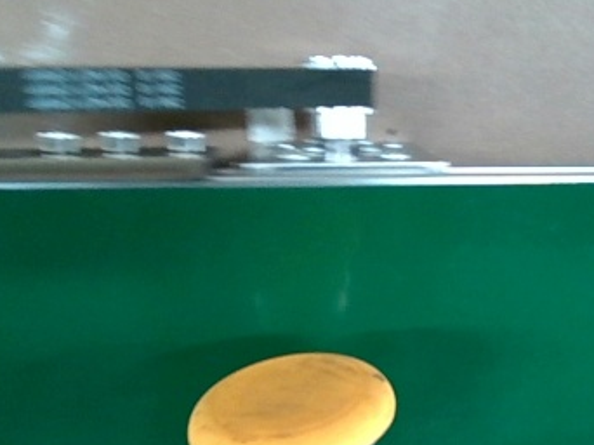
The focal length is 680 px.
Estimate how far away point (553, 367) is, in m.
0.175
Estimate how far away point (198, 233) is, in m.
0.156
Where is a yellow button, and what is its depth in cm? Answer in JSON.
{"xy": [287, 419], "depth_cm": 13.1}
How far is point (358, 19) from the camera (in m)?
0.209
